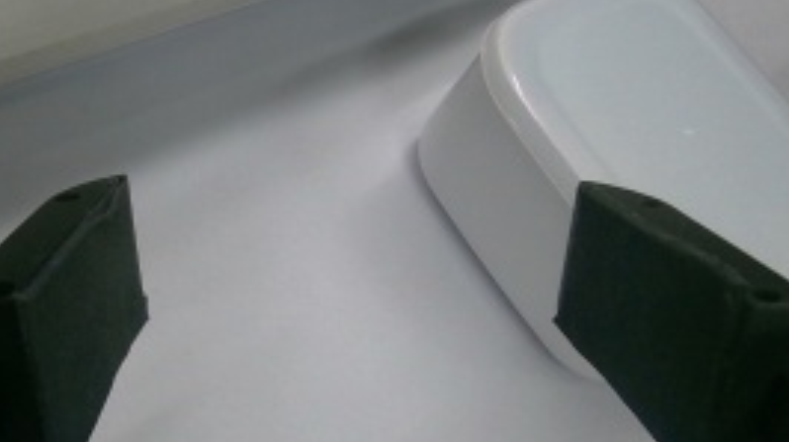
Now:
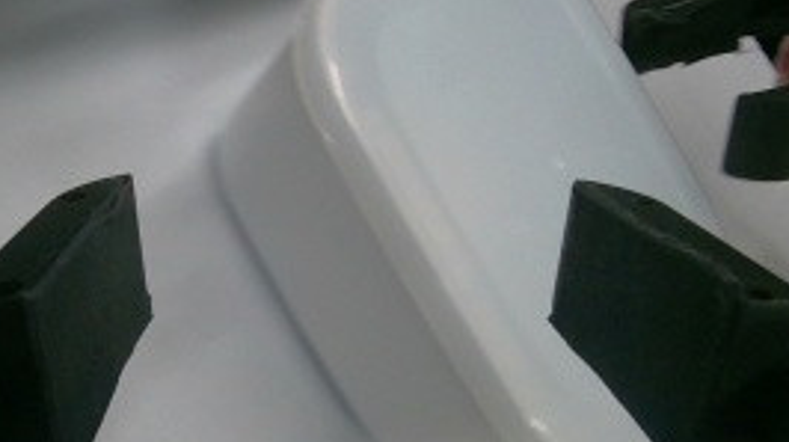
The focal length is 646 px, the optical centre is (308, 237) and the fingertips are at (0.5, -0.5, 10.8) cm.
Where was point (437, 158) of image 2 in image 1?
[596, 132]
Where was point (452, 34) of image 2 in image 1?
[596, 43]
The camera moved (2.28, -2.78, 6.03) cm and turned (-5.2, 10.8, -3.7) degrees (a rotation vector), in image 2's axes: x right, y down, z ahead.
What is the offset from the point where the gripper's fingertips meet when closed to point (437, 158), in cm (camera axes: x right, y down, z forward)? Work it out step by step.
Same point in image 1: (596, 132)
Lens distortion: small
Corrected for the turn = (596, 132) rotated by (5.2, -10.8, 3.7) degrees = (471, 94)
Disparity in y = 94 - 158 = -64 px
Pixels from centre = 94 - 237 = -143 px
Depth = (focal length * move down - pixels from centre * move ahead) / disparity = (646 * (-2.78) - (-143) * 6.03) / (-64) = (-1795.88 - (-862.29)) / (-64) = -933.59 / (-64) = 14.6 cm
Right of the camera = (x - centre x) * depth / focal length = (437 - 308) * 14.6 / 646 = 2.9 cm
Down from the camera = (y - centre y) * depth / focal length = (158 - 237) * 14.6 / 646 = -1.8 cm
From the fingertips = (right, down, depth) - fingertips = (2.9, -1.8, 14.6) - (0.5, -0.5, 10.8) = (2.4, -1.3, 3.8) cm
Would the fingertips close on that exact spot? no
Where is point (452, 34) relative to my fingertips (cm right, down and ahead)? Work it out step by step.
Same point in image 1: (596, 43)
Lens distortion: small
Corrected for the turn = (596, 43) rotated by (5.2, -10.8, 3.7) degrees = (479, 7)
Disparity in x = 479 - 452 = 27 px
Pixels from centre = 479 - 308 = 171 px
Depth = (focal length * move right - pixels from centre * move ahead) / disparity = (646 * 2.28 - 171 * 6.03) / 27 = (1472.88 - 1031.13) / 27 = 441.75 / 27 = 16.4 cm
Right of the camera = (x - centre x) * depth / focal length = (452 - 308) * 16.4 / 646 = 3.7 cm
Down from the camera = (y - centre y) * depth / focal length = (34 - 237) * 16.4 / 646 = -5.2 cm
From the fingertips = (right, down, depth) - fingertips = (3.7, -5.2, 16.4) - (0.5, -0.5, 10.8) = (3.2, -4.7, 5.6) cm
Would the fingertips close on that exact spot? no
